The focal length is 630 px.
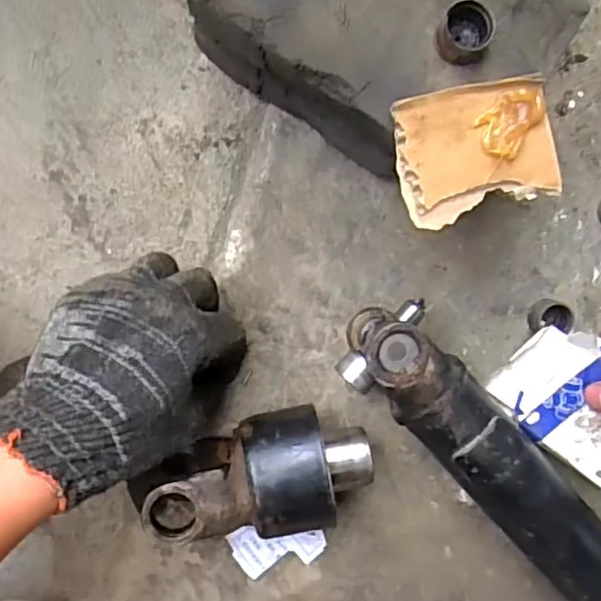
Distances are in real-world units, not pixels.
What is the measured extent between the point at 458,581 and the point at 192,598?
179 millimetres

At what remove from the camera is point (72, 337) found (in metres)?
0.296

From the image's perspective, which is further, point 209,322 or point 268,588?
point 268,588

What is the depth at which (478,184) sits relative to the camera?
297 mm

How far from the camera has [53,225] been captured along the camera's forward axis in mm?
378

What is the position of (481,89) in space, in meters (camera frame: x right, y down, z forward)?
(0.084, -0.098, 0.290)

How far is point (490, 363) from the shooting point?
0.410 metres

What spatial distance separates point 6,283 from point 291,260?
175 millimetres

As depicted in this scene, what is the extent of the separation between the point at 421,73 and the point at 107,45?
0.191 metres

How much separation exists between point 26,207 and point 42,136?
0.141ft

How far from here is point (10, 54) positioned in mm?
367

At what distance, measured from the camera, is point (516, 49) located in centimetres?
30.0

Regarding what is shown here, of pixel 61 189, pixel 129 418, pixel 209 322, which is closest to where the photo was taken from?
pixel 129 418

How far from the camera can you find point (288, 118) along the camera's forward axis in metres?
0.374

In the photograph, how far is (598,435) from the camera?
37.6 cm

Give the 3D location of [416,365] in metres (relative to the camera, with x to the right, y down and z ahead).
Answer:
(0.063, 0.035, 0.337)

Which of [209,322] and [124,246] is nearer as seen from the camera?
[209,322]

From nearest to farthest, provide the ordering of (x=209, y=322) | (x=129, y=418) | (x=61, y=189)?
(x=129, y=418) < (x=209, y=322) < (x=61, y=189)

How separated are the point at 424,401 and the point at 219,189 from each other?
0.176m

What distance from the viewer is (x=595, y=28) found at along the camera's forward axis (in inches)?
14.96

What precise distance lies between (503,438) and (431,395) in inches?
2.09

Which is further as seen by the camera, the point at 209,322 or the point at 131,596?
the point at 131,596

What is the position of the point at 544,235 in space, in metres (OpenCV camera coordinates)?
(0.157, -0.042, 0.401)
